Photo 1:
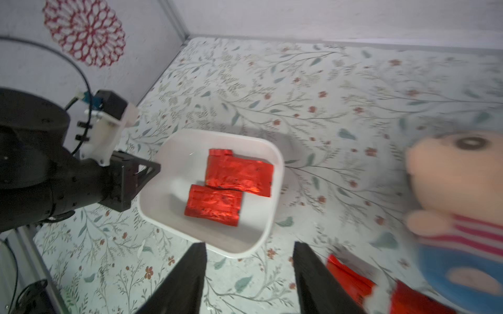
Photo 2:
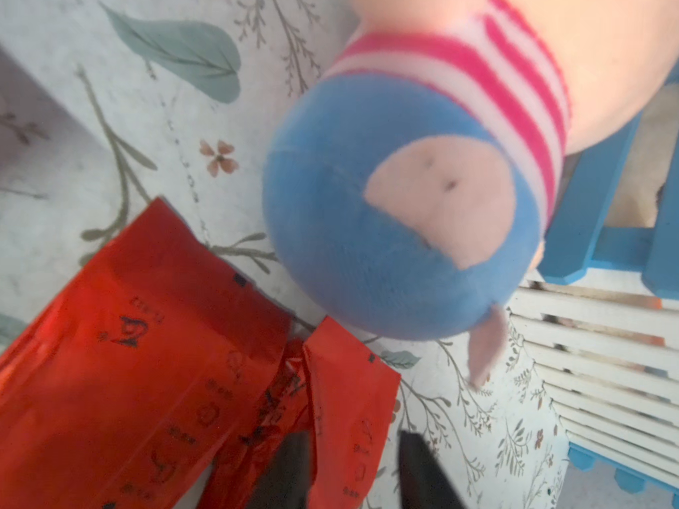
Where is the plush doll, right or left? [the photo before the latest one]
Right.
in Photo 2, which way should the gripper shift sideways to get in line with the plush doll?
Right.
